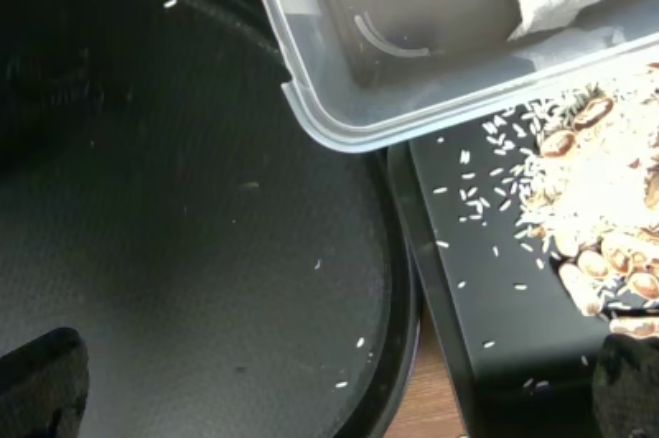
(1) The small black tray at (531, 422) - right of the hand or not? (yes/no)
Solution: Yes.
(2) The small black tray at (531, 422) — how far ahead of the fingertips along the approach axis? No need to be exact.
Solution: The small black tray at (531, 422): 13 cm.
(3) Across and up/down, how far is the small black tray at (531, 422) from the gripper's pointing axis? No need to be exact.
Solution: Move 10 cm right and 17 cm down.
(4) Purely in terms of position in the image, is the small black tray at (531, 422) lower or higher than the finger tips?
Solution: In the image, the small black tray at (531, 422) appears lower than the finger tips.
